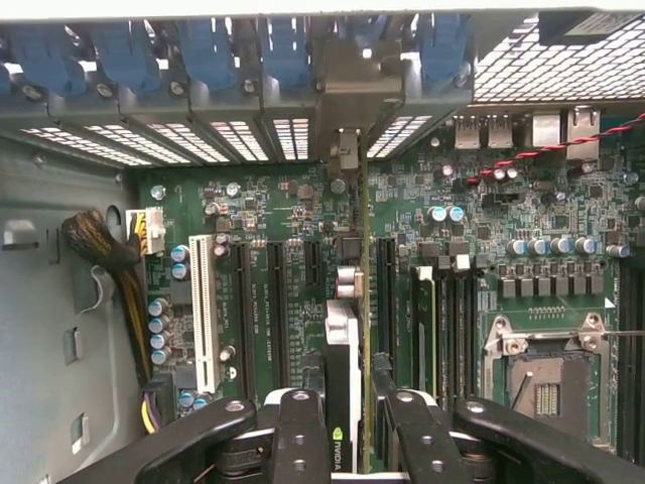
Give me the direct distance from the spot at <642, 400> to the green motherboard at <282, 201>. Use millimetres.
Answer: Approx. 244 millimetres.
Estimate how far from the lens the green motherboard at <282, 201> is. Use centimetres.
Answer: Approx. 22.3 centimetres.
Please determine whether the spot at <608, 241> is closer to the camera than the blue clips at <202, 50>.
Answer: No.
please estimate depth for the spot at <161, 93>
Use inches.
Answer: Approx. 4.4 inches.
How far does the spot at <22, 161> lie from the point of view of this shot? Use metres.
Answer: Approx. 0.140 metres.
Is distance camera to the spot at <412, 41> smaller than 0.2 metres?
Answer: Yes.
